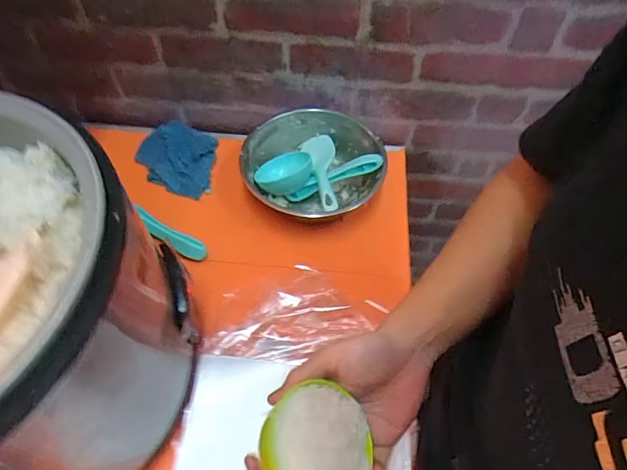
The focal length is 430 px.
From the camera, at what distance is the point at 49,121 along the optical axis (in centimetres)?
39.4

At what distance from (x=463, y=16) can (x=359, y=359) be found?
22.01 inches

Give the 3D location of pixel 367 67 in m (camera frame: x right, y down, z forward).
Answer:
(0.090, -0.280, 0.726)

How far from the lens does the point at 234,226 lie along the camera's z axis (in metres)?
0.72

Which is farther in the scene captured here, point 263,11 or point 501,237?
point 263,11

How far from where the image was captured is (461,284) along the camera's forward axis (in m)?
0.38

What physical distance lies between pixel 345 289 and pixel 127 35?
21.59 inches

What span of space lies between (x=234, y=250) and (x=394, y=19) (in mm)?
432

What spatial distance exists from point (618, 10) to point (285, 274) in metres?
0.62

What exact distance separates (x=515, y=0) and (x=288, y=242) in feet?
1.61

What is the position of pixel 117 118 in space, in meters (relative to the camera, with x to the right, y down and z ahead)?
(-0.387, -0.230, 0.858)

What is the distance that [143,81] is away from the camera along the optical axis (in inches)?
30.79

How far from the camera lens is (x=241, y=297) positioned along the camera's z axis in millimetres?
647

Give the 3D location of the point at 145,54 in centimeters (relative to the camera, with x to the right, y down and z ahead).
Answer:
(-28.8, -30.9, 74.5)

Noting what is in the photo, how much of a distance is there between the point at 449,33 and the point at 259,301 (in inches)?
19.82

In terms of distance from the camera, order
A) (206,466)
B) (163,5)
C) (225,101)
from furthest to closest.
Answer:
1. (225,101)
2. (163,5)
3. (206,466)

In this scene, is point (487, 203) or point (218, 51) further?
point (218, 51)

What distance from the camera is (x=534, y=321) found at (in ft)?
1.10

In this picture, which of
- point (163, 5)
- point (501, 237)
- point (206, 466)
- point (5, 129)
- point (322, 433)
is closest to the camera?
point (322, 433)

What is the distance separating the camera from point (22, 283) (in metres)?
0.34

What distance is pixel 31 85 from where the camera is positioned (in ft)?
2.62

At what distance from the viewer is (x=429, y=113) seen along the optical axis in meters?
0.79

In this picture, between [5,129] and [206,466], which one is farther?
[206,466]
